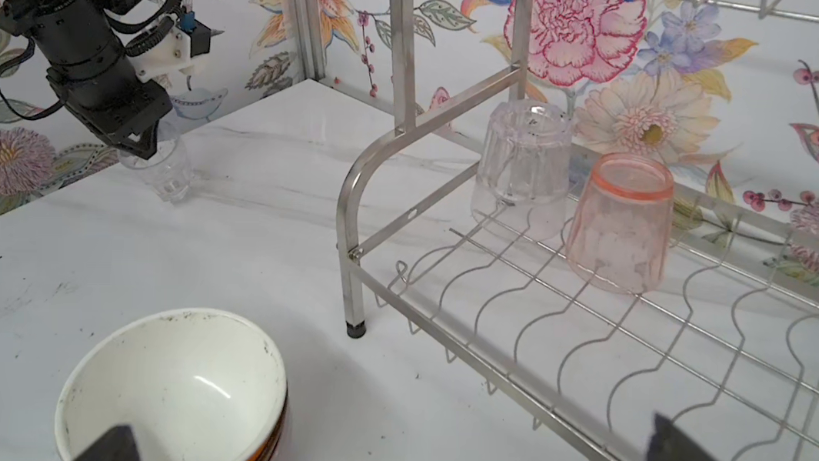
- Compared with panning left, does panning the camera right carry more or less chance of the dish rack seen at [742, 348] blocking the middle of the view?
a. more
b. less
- a
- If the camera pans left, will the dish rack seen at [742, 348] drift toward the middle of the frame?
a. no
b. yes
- a
